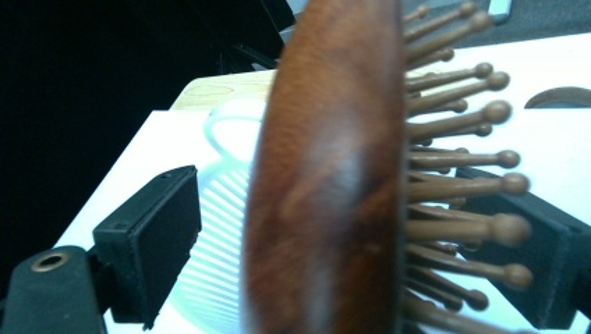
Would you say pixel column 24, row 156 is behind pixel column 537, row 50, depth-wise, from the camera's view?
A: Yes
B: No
A
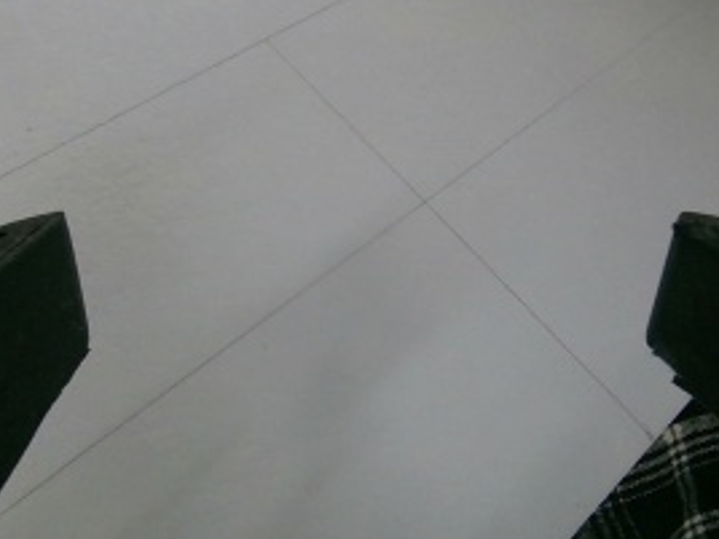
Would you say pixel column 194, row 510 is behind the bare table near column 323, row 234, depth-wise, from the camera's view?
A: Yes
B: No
B
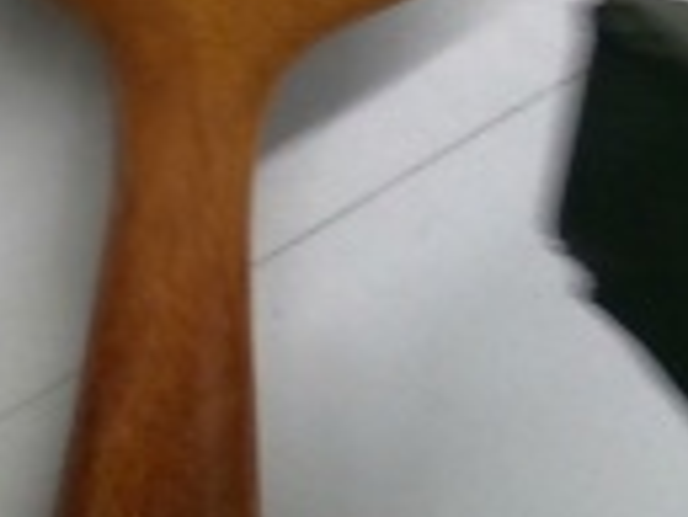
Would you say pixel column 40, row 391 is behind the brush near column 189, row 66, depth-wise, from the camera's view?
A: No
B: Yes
B
